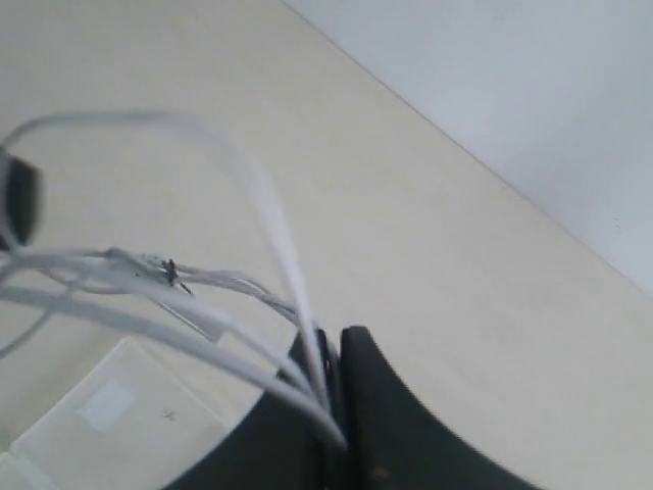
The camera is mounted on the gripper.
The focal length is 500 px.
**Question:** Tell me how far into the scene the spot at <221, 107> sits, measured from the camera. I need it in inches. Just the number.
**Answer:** 20.1

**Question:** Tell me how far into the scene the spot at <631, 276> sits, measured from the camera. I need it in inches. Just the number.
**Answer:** 19.4

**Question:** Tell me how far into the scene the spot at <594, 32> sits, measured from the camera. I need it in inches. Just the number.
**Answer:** 14.8

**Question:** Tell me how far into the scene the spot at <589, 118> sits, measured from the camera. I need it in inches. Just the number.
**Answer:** 16.5

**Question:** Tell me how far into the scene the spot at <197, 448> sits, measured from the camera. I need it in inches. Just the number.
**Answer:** 14.0

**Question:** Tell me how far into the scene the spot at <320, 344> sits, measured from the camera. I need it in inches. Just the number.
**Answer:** 4.2

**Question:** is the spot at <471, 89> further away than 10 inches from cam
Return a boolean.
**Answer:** True

